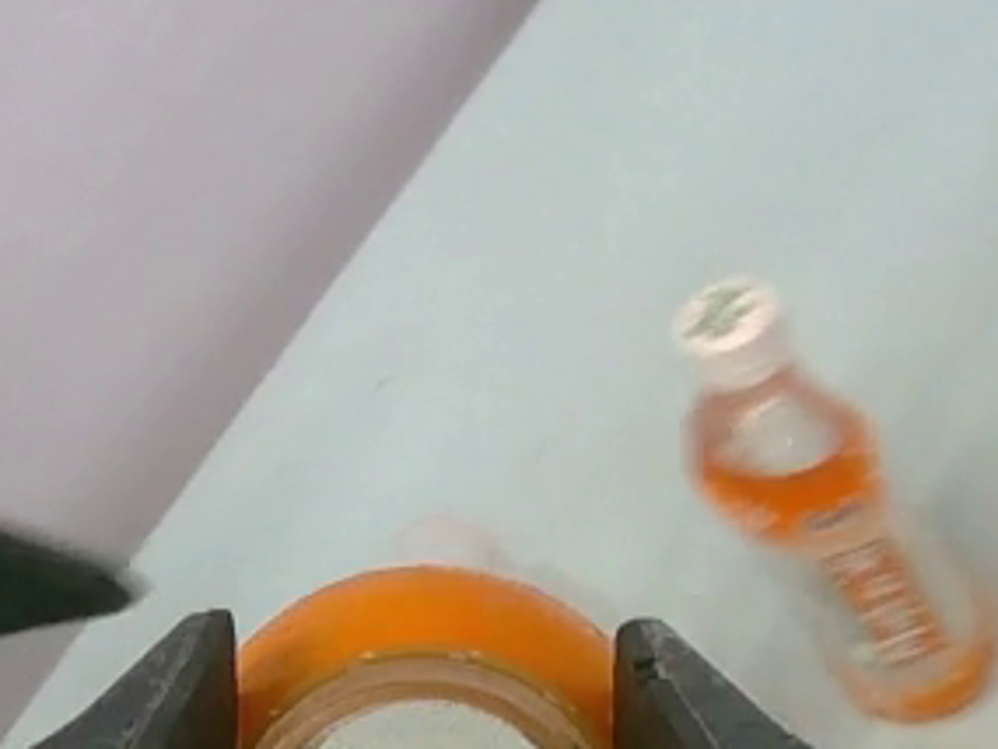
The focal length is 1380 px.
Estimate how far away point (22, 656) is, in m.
0.897
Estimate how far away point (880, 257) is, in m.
0.665
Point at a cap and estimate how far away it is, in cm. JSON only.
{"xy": [730, 334], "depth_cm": 39.0}
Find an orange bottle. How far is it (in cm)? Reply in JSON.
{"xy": [786, 463], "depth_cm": 41.0}
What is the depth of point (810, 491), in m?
0.409
